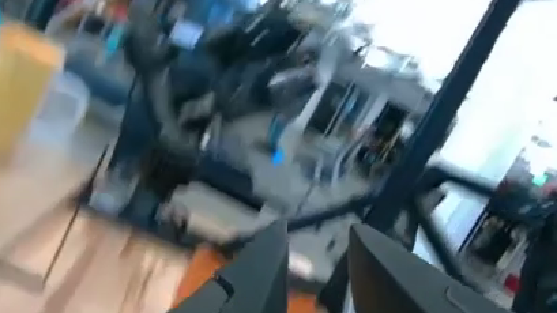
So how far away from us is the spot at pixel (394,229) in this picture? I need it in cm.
74.2 cm
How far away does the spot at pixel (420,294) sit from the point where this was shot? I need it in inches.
2.7 in
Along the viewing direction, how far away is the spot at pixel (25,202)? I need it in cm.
42.0 cm
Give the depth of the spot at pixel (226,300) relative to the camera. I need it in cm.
6.6 cm
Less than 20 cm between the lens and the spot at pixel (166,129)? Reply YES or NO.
NO
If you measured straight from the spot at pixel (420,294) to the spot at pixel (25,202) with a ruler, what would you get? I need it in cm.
44.1 cm
